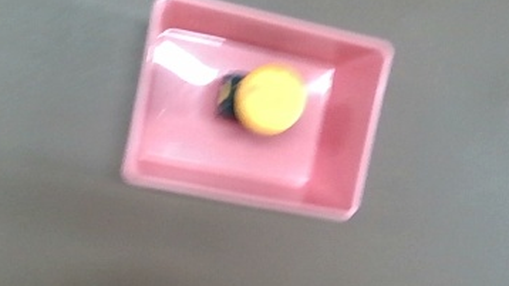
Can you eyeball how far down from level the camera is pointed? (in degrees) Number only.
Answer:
75
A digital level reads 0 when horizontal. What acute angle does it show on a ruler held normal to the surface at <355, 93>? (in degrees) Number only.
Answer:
4
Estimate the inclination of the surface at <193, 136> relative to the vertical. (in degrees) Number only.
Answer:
88
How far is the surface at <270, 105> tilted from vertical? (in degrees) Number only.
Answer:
87
